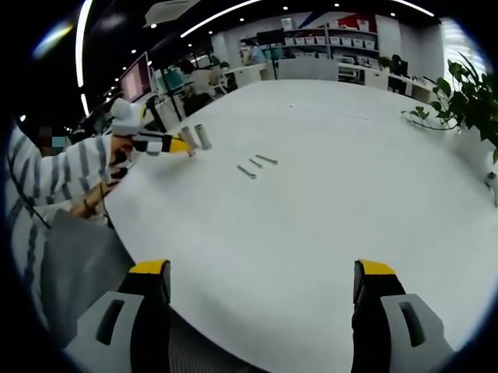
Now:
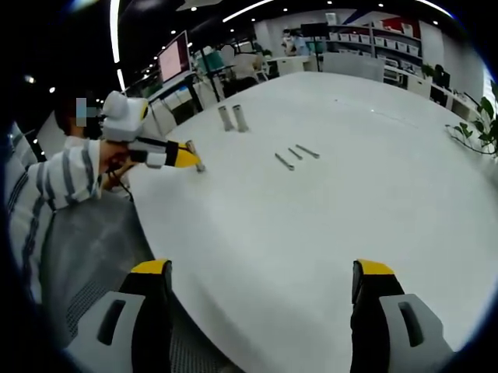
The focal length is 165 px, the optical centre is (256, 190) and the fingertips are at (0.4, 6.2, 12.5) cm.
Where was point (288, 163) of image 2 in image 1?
[250, 173]
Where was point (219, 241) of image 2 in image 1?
[197, 251]
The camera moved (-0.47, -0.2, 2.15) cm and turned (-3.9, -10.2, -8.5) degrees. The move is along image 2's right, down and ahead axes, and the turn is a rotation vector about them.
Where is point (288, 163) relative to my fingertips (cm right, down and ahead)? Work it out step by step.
Same point in image 1: (250, 173)
Lens distortion: small
Corrected for the turn = (250, 173) rotated by (3.9, 10.2, 8.5) degrees = (283, 163)
Parallax in x = 283 - 288 = -5 px, too small to triangulate
Depth ≈ 25.6 cm
Right of the camera ≈ 5.1 cm
Down from the camera ≈ -4.1 cm
From the fingertips = (right, down, depth) - fingertips = (5.1, -4.1, 25.6) - (0.4, 6.2, 12.5) = (4.7, -10.3, 13.1) cm
If I closed now, would that point be between the fingertips? no
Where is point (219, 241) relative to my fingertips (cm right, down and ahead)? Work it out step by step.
Same point in image 1: (197, 251)
Lens distortion: too large to triangulate
Depth ≈ 19.3 cm
Right of the camera ≈ -4.6 cm
Down from the camera ≈ 6.3 cm
From the fingertips = (right, down, depth) - fingertips = (-4.6, 6.3, 19.3) - (0.4, 6.2, 12.5) = (-5.0, 0.1, 6.8) cm
If I closed now, would that point be between the fingertips? no
